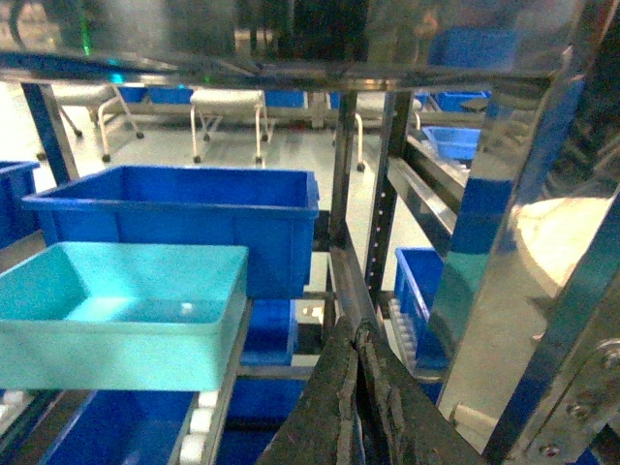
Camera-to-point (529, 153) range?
About 13.3 cm

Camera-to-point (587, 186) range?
About 13.4 cm

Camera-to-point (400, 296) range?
About 108.9 cm

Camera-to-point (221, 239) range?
About 66.9 cm

